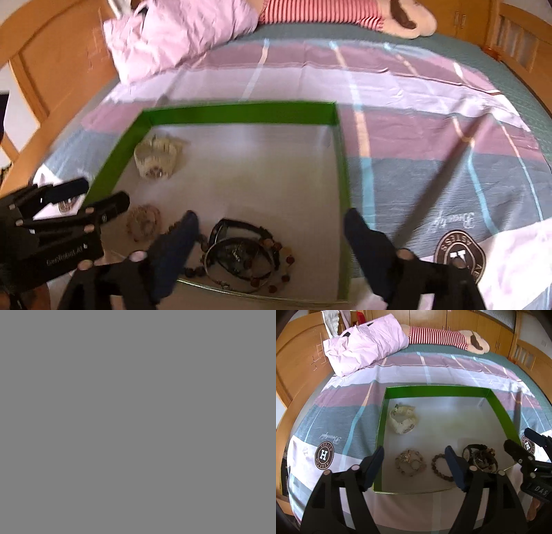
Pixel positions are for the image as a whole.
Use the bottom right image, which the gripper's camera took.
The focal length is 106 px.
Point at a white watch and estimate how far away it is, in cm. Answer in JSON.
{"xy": [403, 420], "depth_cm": 21.4}
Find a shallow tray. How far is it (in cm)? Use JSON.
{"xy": [438, 391], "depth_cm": 24.0}
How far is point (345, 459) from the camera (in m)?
0.194
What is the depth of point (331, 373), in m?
0.449
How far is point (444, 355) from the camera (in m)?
0.549
